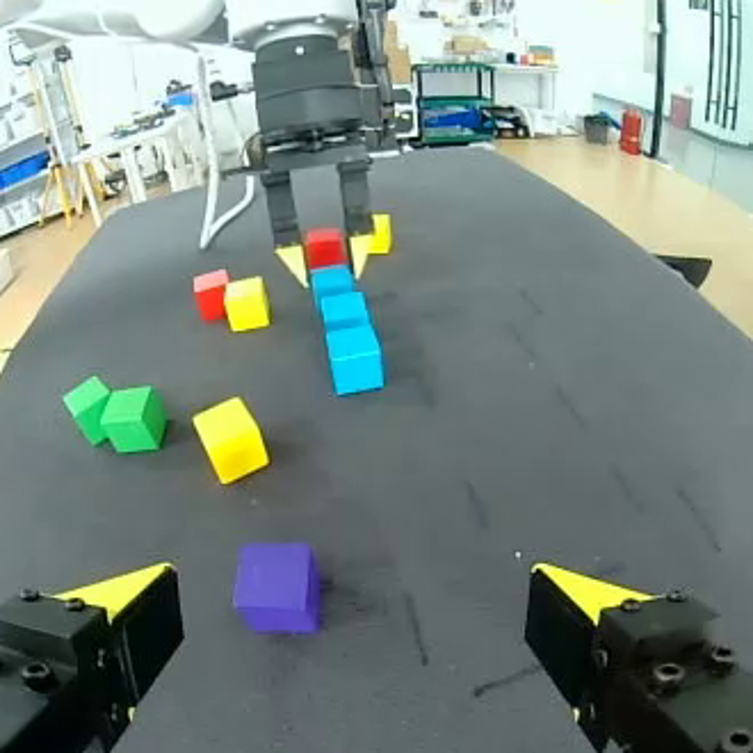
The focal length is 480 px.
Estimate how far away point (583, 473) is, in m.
0.243
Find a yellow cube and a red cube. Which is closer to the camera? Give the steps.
Yellow cube: pixel (227, 430), depth ≈ 24.8 cm
Red cube: pixel (211, 284), depth ≈ 38.1 cm
Depths: 24.8 < 38.1
Answer: yellow cube
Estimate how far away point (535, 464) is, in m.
0.252
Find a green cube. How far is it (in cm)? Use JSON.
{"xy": [135, 418], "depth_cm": 26.4}
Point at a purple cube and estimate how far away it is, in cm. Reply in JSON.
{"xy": [277, 585], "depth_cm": 18.0}
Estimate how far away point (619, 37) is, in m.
3.271
